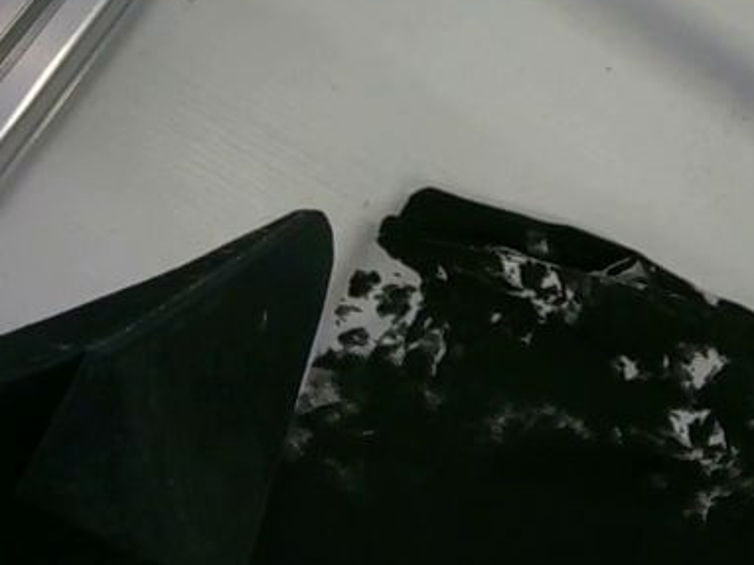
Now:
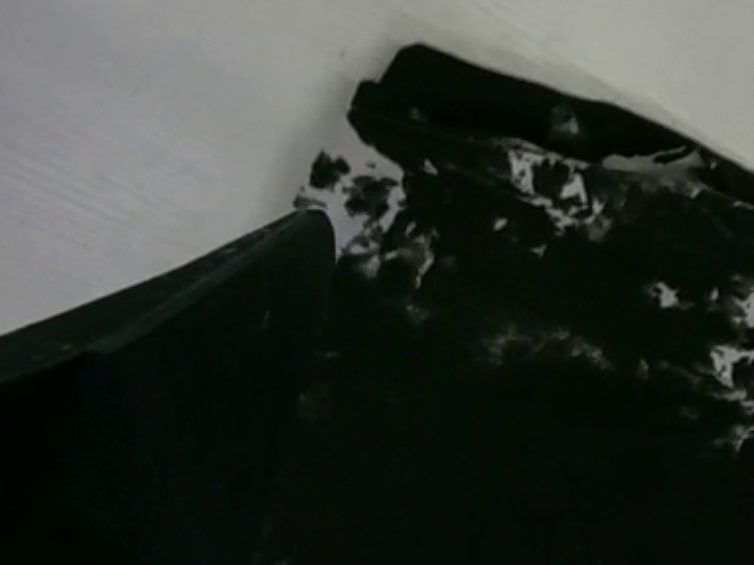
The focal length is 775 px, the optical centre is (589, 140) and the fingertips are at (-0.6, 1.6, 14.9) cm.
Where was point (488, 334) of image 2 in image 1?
[490, 415]
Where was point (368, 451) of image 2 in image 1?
[396, 524]
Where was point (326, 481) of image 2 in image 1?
[362, 551]
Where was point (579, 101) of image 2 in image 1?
[547, 225]
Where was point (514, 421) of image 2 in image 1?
[515, 493]
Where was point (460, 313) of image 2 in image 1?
[468, 396]
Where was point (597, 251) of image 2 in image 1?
[572, 333]
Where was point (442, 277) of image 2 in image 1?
[453, 366]
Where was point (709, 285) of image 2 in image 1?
[661, 354]
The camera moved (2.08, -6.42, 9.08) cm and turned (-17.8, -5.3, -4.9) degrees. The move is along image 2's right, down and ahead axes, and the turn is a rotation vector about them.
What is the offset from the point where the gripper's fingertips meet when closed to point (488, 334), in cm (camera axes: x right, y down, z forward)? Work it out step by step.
Match in image 1: (490, 415)
Lens distortion: small
With the camera's turn undone = (490, 415) rotated by (17.8, 5.3, 4.9) degrees = (554, 157)
Disparity in y = 157 - 334 = -177 px
Pixels from centre = 157 - 140 = 17 px
Depth = (focal length * move down - pixels from centre * move ahead) / disparity = (775 * (-6.42) - 17 * 9.08) / (-177) = (-4975.5 - 154.36) / (-177) = -5129.86 / (-177) = 29.0 cm
Right of the camera = (x - centre x) * depth / focal length = (488 - 589) * 29.0 / 775 = -3.8 cm
Down from the camera = (y - centre y) * depth / focal length = (334 - 140) * 29.0 / 775 = 7.3 cm
From the fingertips = (right, down, depth) - fingertips = (-3.8, 7.3, 29.0) - (-0.6, 1.6, 14.9) = (-3.2, 5.7, 14.1) cm
If I closed now, would that point be between the fingertips? no
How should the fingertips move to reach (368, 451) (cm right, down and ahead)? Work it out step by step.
Match in image 1: (396, 524)
Lens distortion: small
With the camera's turn undone = (396, 524) rotated by (17.8, 5.3, 4.9) degrees = (466, 240)
Disparity in y = 240 - 451 = -211 px
Pixels from centre = 240 - 140 = 100 px
Depth = (focal length * move down - pixels from centre * move ahead) / disparity = (775 * (-6.42) - 100 * 9.08) / (-211) = (-4975.5 - 908) / (-211) = -5883.5 / (-211) = 27.9 cm
Right of the camera ~ -8.1 cm
Down from the camera ~ 11.3 cm
From the fingertips = (right, down, depth) - fingertips = (-8.1, 11.3, 27.9) - (-0.6, 1.6, 14.9) = (-7.5, 9.7, 13.0) cm
If I closed now, would that point be between the fingertips? no
